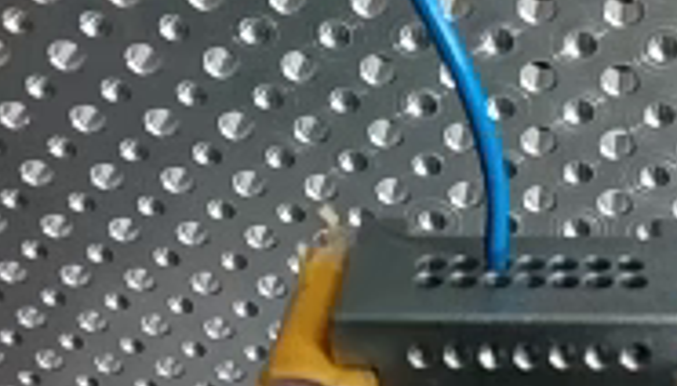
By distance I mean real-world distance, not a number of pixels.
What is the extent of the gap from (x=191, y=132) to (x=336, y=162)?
0.04m

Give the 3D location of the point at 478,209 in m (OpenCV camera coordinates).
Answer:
(0.038, 0.005, 0.295)

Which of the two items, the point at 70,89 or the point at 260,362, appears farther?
the point at 260,362

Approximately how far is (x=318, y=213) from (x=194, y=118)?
43 millimetres

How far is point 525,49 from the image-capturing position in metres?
0.26

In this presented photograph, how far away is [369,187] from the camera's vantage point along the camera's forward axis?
11.74 inches

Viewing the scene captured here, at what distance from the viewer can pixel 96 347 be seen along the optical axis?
370mm

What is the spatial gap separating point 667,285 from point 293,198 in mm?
201

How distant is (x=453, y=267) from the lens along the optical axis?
120 millimetres

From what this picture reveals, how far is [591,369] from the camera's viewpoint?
11.1 cm

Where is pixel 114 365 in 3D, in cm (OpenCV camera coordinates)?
(-7.2, 5.6, 37.9)

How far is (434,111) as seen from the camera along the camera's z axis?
10.88 inches

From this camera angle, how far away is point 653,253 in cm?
11.9

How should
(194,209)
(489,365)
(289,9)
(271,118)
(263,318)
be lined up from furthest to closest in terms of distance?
(263,318)
(194,209)
(271,118)
(289,9)
(489,365)

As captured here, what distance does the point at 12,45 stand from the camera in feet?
0.96

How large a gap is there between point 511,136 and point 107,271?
0.14 m

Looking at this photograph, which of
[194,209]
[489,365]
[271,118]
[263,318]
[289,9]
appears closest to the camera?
[489,365]

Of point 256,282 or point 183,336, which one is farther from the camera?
point 183,336

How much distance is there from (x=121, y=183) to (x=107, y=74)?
0.124 feet

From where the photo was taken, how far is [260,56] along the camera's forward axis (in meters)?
0.28

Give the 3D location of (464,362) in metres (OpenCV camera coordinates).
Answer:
(0.013, 0.018, 0.114)

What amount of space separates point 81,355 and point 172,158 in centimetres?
9.8

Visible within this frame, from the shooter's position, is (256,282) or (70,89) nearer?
(70,89)
